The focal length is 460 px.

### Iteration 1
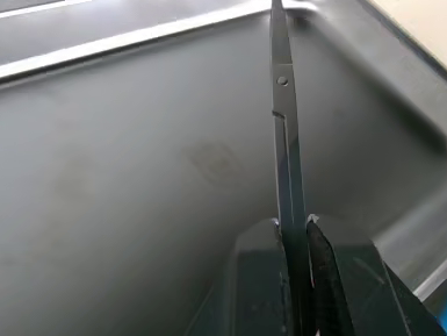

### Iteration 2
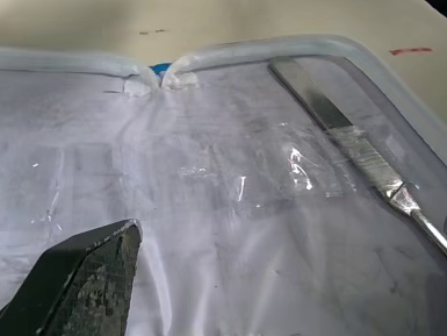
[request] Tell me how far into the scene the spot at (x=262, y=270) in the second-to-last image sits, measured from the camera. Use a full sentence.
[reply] The distance from the camera to the spot at (x=262, y=270) in the second-to-last image is 72 millimetres.
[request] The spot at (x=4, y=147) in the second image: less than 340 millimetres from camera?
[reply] Yes
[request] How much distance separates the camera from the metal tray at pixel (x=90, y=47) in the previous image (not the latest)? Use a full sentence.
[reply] The range from the camera to the metal tray at pixel (x=90, y=47) in the previous image (not the latest) is 236 millimetres.
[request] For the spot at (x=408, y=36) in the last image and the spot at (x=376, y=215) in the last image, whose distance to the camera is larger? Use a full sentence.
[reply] When the spot at (x=408, y=36) in the last image and the spot at (x=376, y=215) in the last image are compared by camera distance, the farther is the spot at (x=408, y=36) in the last image.
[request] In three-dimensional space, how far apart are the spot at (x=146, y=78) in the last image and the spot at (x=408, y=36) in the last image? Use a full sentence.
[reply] The distance separating the spot at (x=146, y=78) in the last image and the spot at (x=408, y=36) in the last image is roughly 132 millimetres.
